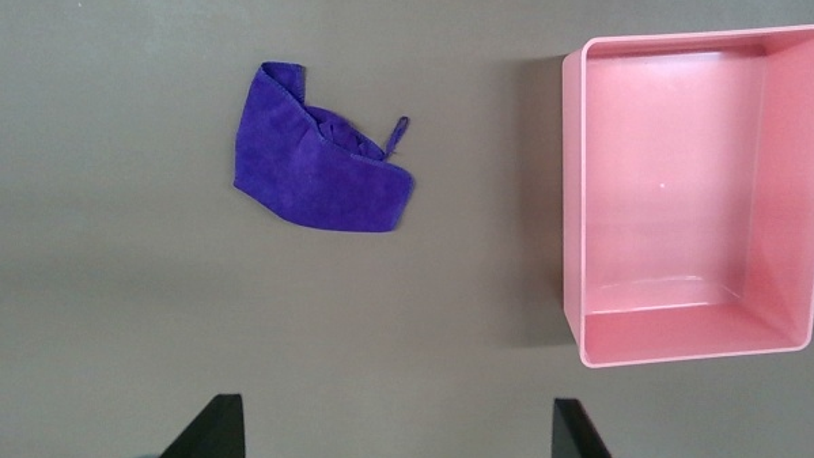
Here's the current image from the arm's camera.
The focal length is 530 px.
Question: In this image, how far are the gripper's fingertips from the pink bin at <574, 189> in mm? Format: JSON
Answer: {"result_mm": 403}

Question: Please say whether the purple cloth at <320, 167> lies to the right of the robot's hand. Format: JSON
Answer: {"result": false}

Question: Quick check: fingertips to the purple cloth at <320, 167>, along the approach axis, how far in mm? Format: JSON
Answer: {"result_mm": 391}

